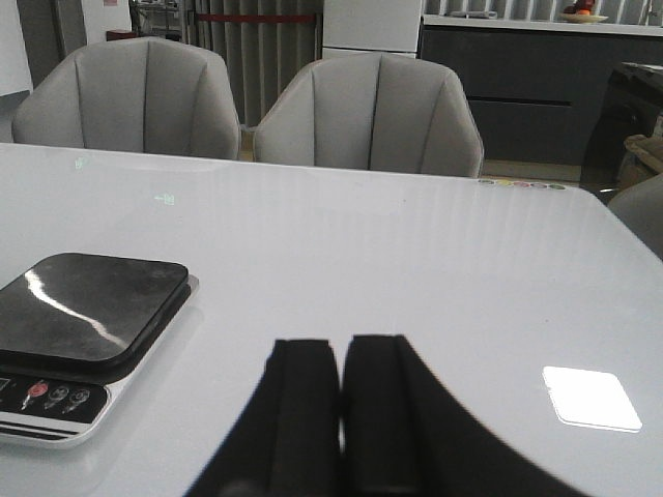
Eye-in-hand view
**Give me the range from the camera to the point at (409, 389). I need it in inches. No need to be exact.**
Estimated at 4 inches.

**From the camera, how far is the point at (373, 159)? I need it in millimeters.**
I'd say 1185 millimeters.

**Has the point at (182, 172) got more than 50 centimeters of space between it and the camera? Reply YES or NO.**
YES

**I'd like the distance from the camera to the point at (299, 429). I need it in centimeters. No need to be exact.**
It's about 8 centimeters away.

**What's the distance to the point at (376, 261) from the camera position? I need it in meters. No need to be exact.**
0.58 meters from the camera.

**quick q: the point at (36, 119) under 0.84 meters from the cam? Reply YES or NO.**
NO

